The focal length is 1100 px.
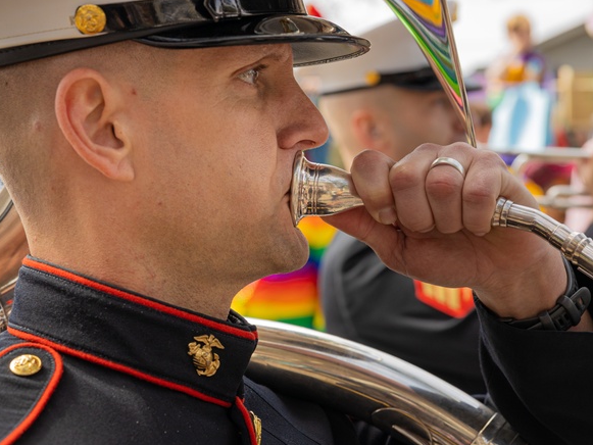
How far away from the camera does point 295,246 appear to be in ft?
4.87

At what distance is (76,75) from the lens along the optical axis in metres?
1.40

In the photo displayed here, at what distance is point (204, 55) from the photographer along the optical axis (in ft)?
4.68

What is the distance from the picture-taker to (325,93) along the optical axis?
3612 millimetres

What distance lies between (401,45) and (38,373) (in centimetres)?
223

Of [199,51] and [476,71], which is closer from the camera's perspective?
[199,51]

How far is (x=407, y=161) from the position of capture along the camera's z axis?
60.9 inches

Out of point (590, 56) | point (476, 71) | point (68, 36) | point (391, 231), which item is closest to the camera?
point (68, 36)

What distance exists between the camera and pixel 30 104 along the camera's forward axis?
4.74 feet

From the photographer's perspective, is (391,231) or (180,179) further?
(391,231)

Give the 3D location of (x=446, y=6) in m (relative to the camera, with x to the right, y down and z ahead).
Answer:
(0.21, -0.30, 1.51)

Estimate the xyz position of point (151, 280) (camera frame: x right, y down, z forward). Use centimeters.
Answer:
(-19, 8, 147)

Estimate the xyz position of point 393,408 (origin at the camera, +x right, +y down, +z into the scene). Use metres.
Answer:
(0.16, 0.31, 1.82)

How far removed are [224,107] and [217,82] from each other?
3 cm

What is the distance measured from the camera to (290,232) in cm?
148

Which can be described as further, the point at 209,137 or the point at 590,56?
the point at 590,56

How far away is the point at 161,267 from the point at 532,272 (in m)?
0.58

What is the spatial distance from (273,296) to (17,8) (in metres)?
3.65

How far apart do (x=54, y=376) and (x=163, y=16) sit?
0.47m

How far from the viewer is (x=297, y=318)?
508cm

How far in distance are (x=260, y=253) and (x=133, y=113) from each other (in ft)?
0.81

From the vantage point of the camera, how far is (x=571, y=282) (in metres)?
1.71

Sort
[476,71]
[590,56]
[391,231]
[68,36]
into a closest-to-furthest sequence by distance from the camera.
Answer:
[68,36]
[391,231]
[476,71]
[590,56]
